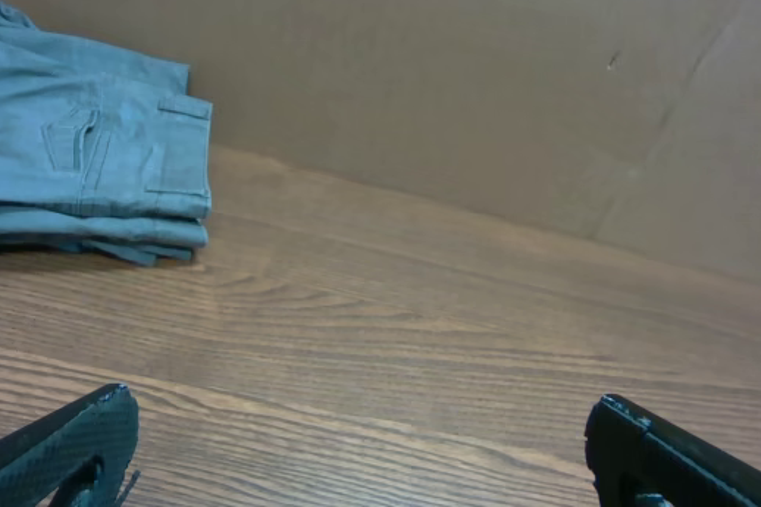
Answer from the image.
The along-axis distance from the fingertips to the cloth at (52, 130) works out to 12.3 in.
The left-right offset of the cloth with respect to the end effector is 10.0 in to the left.
